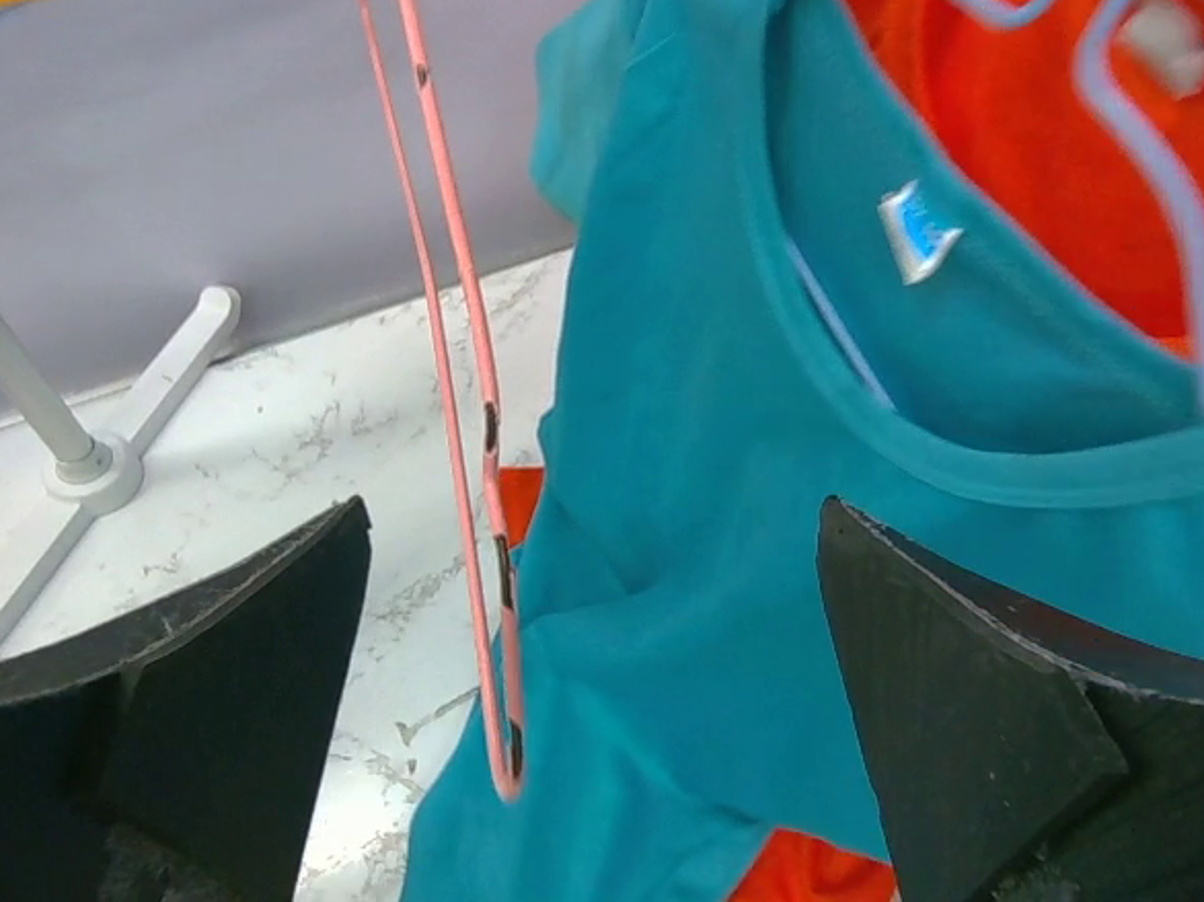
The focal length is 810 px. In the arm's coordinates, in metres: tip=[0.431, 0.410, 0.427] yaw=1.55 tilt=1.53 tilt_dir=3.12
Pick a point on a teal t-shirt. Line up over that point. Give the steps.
Teal t-shirt: at (771, 432)
Spot straight below the gripper: (513, 870)
Gap right in the image ≈ 0.084 m
Gap up in the image ≈ 0.113 m
Image right, in the arm's axes = (cos(yaw), sin(yaw)) = (cos(1.55), sin(1.55)) = (0.021, 1.000)
Image up, in the arm's axes = (-sin(yaw), cos(yaw)) = (-1.000, 0.021)
Move = gap right · image right + gap up · image up = 0.084 · (0.021, 1.000) + 0.113 · (-1.000, 0.021) = (-0.111, 0.086) m
Goal = tip + move = (0.431, 0.410) + (-0.111, 0.086) = (0.320, 0.496) m
Length of the move = √((-0.111)² + 0.086²) = 0.140 m
Lined up before the move (within 0.02 m)? 0.140 ≥ 0.02, so no
